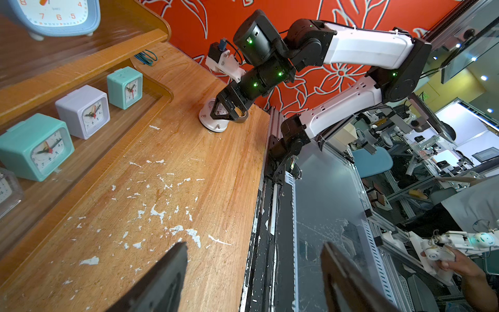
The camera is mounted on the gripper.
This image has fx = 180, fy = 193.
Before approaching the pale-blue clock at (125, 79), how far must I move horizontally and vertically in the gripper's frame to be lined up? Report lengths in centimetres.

24.1 centimetres left / 5.1 centimetres up

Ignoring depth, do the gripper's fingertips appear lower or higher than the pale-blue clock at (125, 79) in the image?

lower

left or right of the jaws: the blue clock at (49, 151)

left

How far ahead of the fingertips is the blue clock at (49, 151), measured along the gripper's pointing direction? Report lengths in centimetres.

14.2 centimetres

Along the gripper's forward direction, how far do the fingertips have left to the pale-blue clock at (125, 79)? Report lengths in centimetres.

29.2 centimetres

